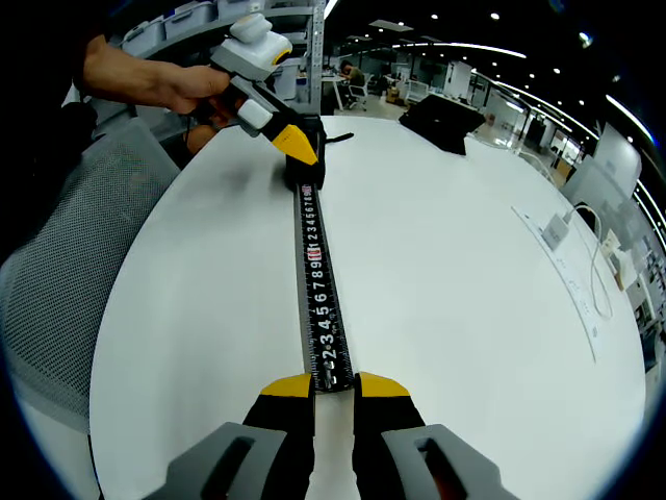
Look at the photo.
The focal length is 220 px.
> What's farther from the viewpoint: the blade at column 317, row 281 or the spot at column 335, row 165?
the spot at column 335, row 165
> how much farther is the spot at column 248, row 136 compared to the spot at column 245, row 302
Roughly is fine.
9 in
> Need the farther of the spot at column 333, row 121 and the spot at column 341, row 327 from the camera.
the spot at column 333, row 121
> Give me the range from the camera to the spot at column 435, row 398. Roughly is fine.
5 in
